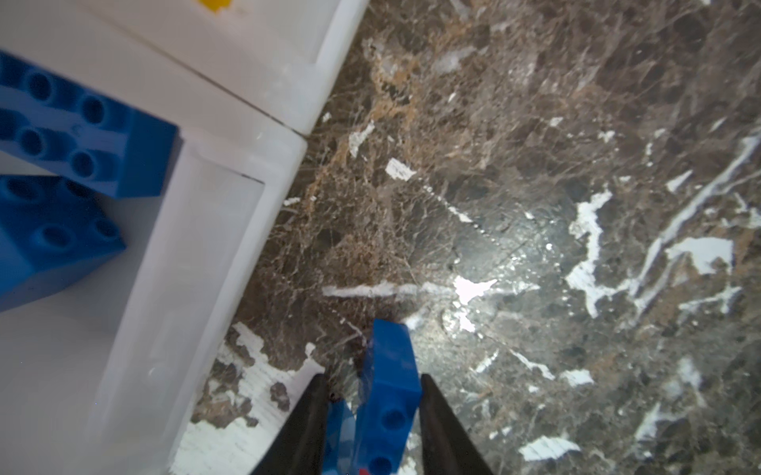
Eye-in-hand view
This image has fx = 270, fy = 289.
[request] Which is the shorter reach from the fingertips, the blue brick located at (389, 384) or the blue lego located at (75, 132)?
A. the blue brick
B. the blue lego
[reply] A
